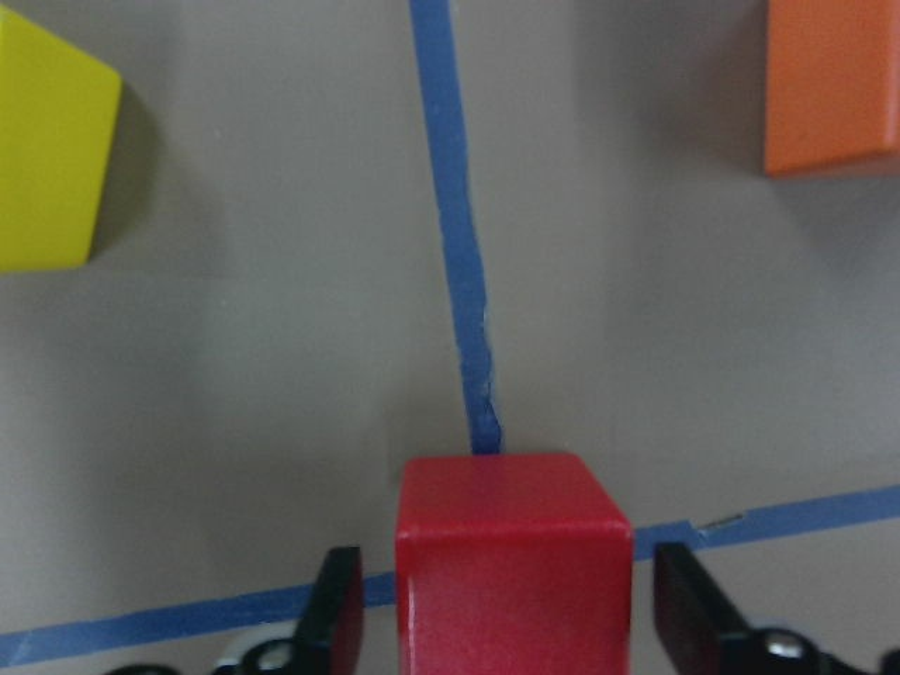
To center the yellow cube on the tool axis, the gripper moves 94 millimetres to the left and 111 millimetres up.
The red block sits 137 millimetres from the camera.
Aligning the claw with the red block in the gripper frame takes 0 millimetres to the right and 18 millimetres up.
